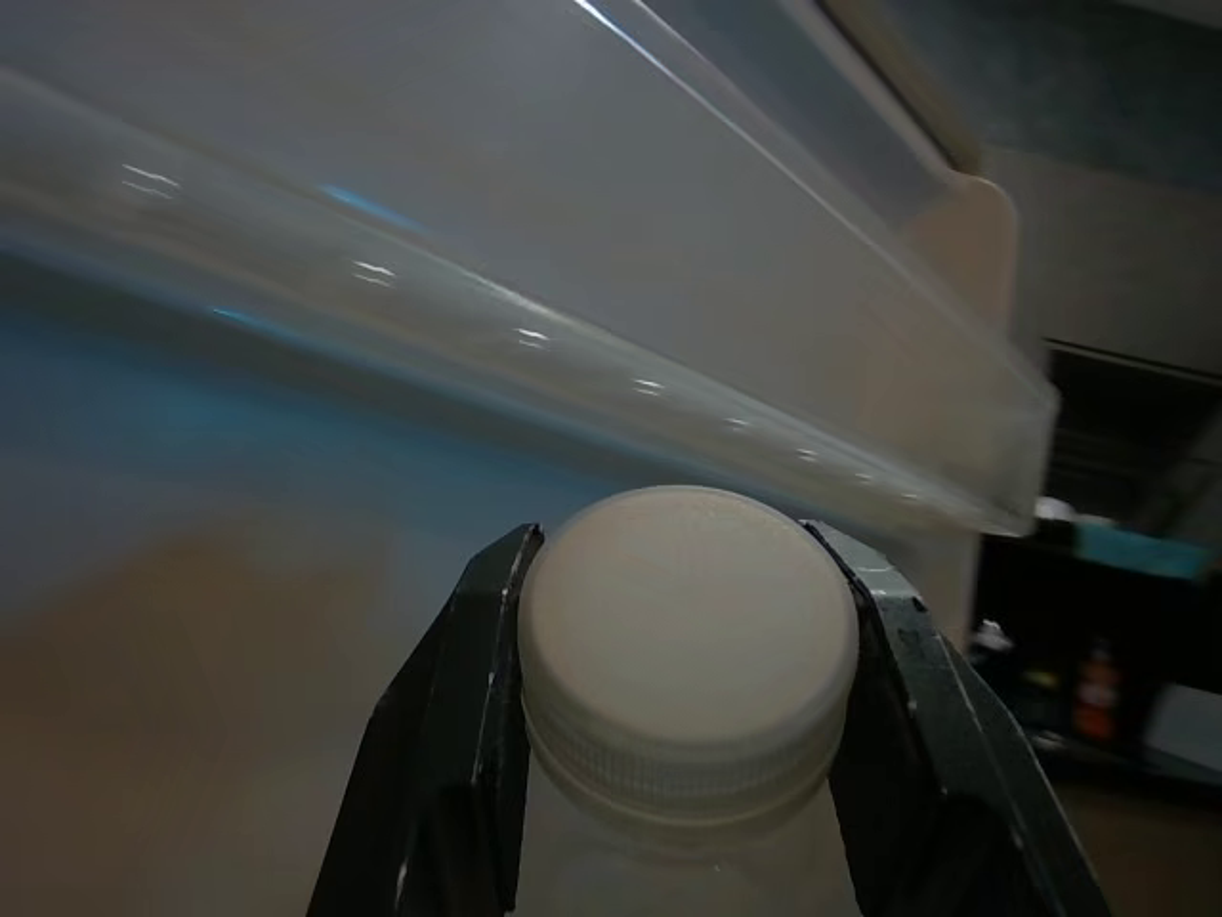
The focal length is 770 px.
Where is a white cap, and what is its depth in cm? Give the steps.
Pixel: (690, 621)
Opposite edges: (688, 488), (688, 828)
Size in pixels = 828 − 488 = 340 px
Actual size ≈ 3.6 cm
Depth = focal length × actual size ÷ size in pixels = 770 × 3.6 ÷ 340 = 8.2 cm
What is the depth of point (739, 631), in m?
0.076
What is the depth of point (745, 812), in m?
0.074
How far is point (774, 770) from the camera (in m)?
0.072
